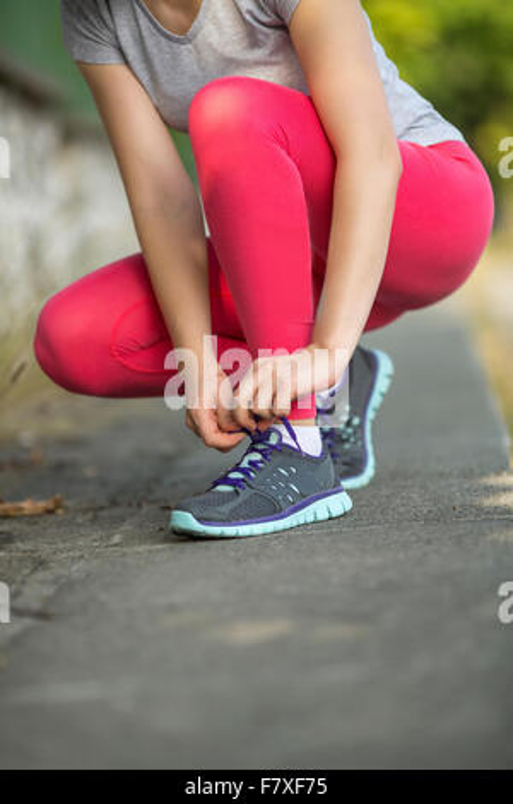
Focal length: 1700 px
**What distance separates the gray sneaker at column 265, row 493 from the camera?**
Around 207 centimetres.

